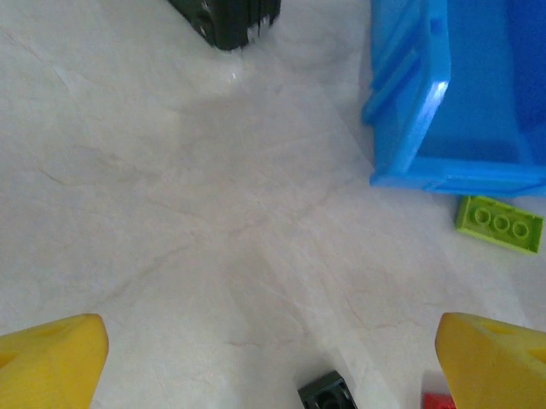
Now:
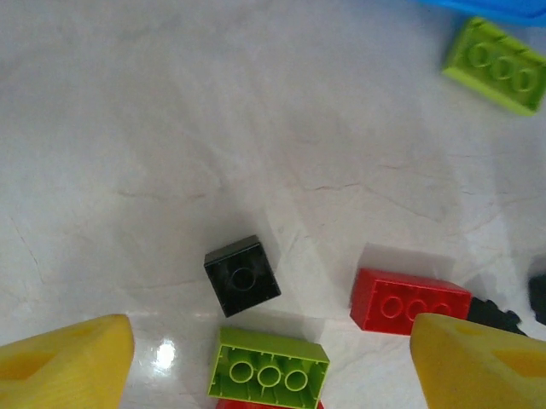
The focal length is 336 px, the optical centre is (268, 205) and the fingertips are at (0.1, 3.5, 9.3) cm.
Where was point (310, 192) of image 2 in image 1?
[372, 330]
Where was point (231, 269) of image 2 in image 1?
[320, 401]
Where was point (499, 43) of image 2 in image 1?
[493, 206]
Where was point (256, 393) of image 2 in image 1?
out of view
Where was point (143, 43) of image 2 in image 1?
[244, 235]
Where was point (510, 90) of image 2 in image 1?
[512, 238]
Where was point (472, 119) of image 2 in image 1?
[487, 261]
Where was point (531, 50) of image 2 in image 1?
[518, 209]
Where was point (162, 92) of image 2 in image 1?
[258, 267]
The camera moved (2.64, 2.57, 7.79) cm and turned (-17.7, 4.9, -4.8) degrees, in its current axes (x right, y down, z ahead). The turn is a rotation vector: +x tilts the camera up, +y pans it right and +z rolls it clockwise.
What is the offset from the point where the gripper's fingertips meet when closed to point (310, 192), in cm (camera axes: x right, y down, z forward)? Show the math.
In image 1: (372, 330)
Lens distortion: small
With the camera's turn undone = (372, 330) rotated by (17.7, -4.9, 4.8) degrees = (330, 226)
Shift in y = 226 - 192 = 34 px
Pixels from centre = 226 - 205 = 21 px
Depth = (focal length × move down - pixels from centre × move ahead) / shift = (336 × 2.57 - 21 × 7.79) / 34 = (863.52 - 163.59) / 34 = 699.93 / 34 = 20.6 cm
Right of the camera = (x - centre x) × depth / focal length = (310 - 268) × 20.6 / 336 = 2.6 cm
Down from the camera = (y - centre y) × depth / focal length = (192 - 205) × 20.6 / 336 = -0.8 cm
Offset = (right, down, depth) - fingertips = (2.6, -0.8, 20.6) - (0.1, 3.5, 9.3) = (2.5, -4.3, 11.3) cm
Between the fingers? no
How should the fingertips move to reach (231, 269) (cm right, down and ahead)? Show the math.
In image 1: (320, 401)
Lens distortion: small
With the camera's turn undone = (320, 401) rotated by (17.7, -4.9, 4.8) degrees = (276, 281)
Shift in x = 276 - 231 = 45 px
Pixels from centre = 276 - 268 = 8 px
Depth = (focal length × move right - pixels from centre × move ahead) / shift = (336 × 2.64 - 8 × 7.79) / 45 = (887.04 - 62.32) / 45 = 824.72 / 45 = 18.3 cm
Right of the camera = (x - centre x) × depth / focal length = (231 - 268) × 18.3 / 336 = -2.0 cm
Down from the camera = (y - centre y) × depth / focal length = (269 - 205) × 18.3 / 336 = 3.5 cm
Offset = (right, down, depth) - fingertips = (-2.0, 3.5, 18.3) - (0.1, 3.5, 9.3) = (-2.1, 0.0, 9.0) cm
Between the fingers? no
